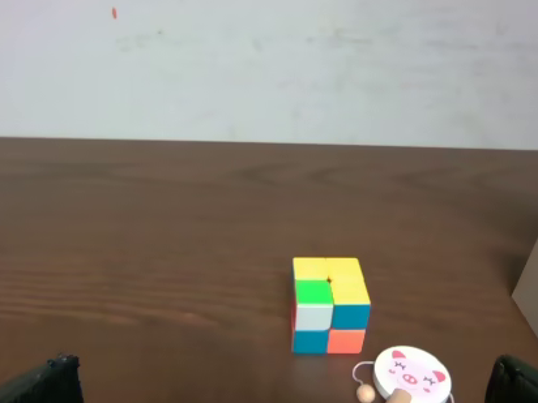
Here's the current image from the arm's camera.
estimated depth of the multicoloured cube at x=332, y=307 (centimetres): 27.9
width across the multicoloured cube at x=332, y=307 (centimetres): 5.0
